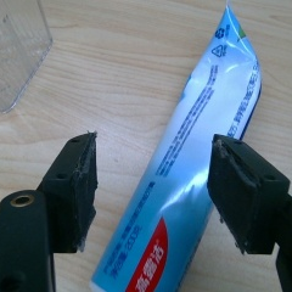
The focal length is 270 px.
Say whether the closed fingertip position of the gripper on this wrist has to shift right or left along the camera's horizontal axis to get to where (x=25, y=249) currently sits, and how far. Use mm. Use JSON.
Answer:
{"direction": "left", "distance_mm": 27}

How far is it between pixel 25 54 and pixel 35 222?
0.16m

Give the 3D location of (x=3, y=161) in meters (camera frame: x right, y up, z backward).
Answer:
(-0.094, -0.010, -0.169)

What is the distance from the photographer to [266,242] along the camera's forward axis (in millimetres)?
77

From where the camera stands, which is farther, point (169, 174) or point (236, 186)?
point (169, 174)

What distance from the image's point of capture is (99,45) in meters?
0.21

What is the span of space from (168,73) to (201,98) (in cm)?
5.6

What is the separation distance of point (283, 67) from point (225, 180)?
15.2 cm

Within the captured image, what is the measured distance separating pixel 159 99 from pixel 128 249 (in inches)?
4.37

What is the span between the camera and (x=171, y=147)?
0.455 feet

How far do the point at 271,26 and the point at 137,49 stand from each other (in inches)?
4.40

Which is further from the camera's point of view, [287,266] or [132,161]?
[132,161]

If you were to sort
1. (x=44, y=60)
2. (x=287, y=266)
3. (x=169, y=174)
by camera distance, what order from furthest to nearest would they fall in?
(x=44, y=60)
(x=169, y=174)
(x=287, y=266)

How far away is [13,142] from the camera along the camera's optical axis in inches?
6.89

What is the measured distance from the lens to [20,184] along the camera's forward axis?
0.531ft

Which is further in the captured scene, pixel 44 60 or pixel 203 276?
pixel 44 60

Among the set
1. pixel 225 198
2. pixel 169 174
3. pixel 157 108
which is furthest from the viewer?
pixel 157 108

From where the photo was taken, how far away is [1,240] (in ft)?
0.18

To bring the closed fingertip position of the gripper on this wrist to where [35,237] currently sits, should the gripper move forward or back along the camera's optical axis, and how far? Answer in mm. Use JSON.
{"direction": "back", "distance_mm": 57}

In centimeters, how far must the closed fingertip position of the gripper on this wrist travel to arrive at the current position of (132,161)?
5.7

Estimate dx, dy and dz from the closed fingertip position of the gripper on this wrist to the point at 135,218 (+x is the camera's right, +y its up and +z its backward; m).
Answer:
(-0.008, -0.027, -0.008)

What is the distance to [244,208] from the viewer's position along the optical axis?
78mm

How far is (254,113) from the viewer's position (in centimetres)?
18.3

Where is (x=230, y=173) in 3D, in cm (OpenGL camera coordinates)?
(2.7, -0.9, -8.6)

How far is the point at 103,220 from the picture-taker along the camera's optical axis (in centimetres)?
15.2

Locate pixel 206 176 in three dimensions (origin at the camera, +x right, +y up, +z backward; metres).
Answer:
(0.028, -0.015, -0.126)

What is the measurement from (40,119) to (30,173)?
4.0 centimetres
